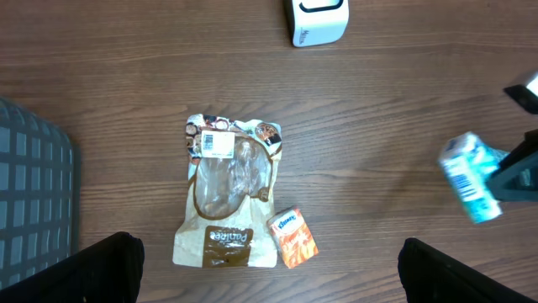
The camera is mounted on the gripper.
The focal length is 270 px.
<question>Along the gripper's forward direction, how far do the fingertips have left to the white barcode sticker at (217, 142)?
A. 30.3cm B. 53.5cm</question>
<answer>A</answer>
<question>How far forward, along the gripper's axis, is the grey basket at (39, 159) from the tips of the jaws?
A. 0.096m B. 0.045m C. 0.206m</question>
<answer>C</answer>
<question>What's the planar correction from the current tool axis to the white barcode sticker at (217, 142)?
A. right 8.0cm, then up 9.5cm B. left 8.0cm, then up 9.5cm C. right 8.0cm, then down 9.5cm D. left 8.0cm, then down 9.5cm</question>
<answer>D</answer>
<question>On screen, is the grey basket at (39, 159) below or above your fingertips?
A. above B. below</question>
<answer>A</answer>
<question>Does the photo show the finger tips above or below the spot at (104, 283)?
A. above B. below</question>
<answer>A</answer>
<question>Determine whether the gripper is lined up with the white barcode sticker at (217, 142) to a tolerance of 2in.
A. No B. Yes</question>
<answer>A</answer>
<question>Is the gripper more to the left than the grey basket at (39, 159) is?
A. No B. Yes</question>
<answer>A</answer>
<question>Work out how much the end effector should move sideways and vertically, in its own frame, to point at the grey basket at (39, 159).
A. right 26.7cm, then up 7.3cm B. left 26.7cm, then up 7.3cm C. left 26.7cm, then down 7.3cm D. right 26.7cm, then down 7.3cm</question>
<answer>C</answer>
